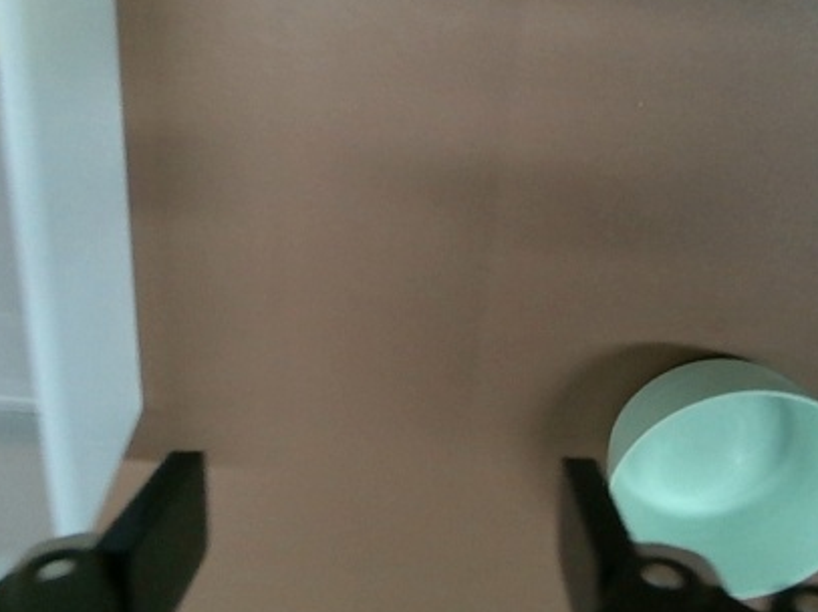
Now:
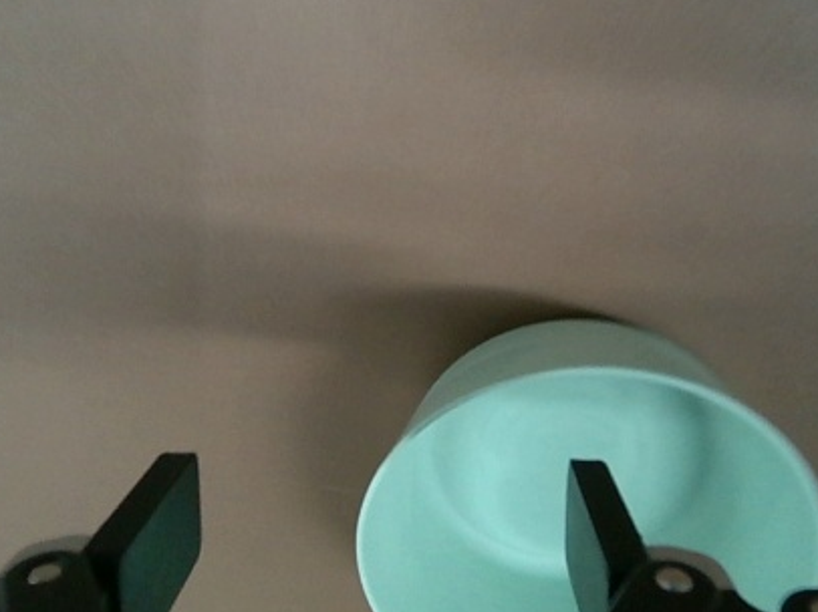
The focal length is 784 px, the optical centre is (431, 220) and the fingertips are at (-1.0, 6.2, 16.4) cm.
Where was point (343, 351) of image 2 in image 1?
[559, 404]
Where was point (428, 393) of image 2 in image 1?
[613, 429]
